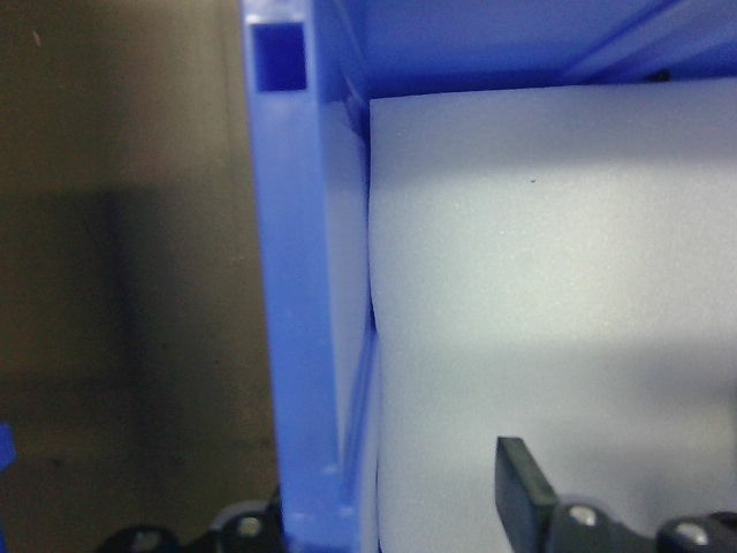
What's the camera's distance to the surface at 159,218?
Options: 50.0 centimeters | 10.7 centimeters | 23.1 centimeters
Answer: 23.1 centimeters
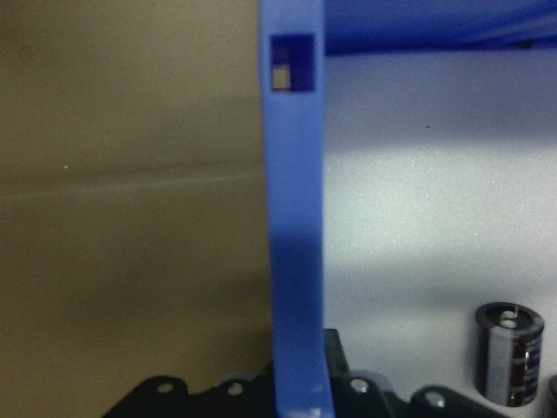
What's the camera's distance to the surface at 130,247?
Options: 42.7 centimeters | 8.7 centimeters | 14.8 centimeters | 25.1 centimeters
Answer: 25.1 centimeters
